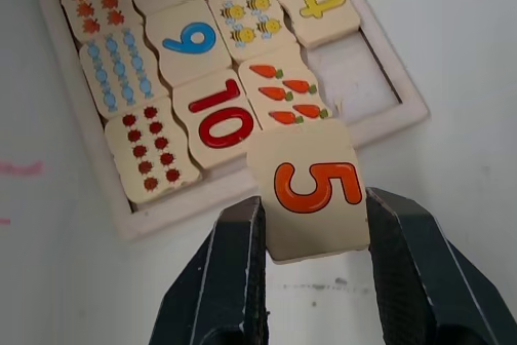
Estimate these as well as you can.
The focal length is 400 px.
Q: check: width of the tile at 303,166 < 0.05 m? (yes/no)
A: Yes.
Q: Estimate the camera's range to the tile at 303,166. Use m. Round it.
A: Depth: 0.10 m.
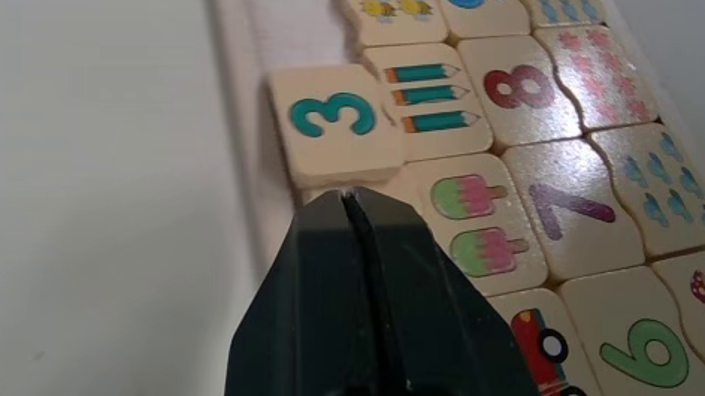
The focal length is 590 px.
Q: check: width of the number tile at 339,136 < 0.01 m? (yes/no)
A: No.
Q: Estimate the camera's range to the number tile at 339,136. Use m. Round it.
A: Depth: 0.15 m.
